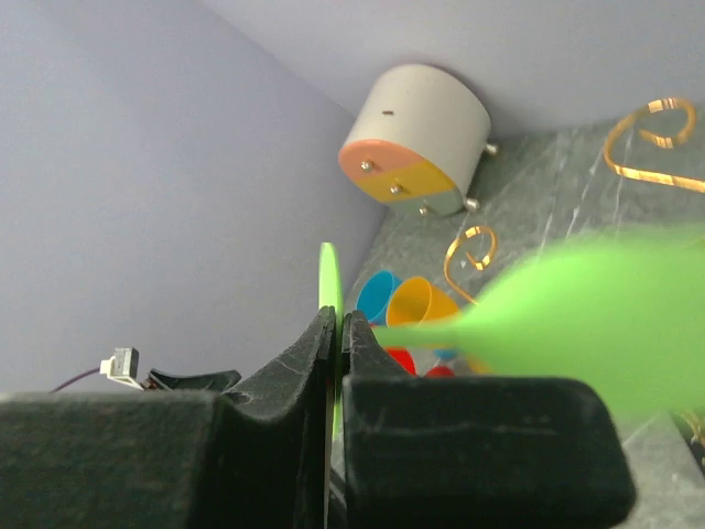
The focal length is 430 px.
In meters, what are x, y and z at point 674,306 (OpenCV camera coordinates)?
(0.120, 0.017, 0.163)

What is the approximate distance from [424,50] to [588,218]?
37.6cm

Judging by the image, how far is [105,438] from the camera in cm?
3.1

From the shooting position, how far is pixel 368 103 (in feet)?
2.566

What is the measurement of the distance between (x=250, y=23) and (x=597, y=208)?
0.731 m

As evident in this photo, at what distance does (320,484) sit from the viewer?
0.070 metres

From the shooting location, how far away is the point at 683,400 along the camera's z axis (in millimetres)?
160

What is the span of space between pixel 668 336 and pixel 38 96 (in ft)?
3.040

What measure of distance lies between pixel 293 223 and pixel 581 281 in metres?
0.854

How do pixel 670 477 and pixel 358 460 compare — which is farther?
pixel 670 477

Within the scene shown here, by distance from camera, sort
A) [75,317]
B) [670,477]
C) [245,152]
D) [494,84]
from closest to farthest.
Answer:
[670,477] < [494,84] < [75,317] < [245,152]

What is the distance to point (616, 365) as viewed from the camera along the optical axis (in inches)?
6.27

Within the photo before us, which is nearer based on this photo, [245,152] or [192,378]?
[192,378]

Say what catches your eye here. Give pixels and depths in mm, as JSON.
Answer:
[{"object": "blurred green bowl", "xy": [595, 320], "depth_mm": 162}]

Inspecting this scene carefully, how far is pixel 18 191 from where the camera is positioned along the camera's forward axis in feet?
2.373

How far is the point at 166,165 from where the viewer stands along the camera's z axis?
844 mm

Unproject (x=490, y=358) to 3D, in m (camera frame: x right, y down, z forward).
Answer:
(0.052, 0.039, 0.173)

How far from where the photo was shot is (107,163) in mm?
790
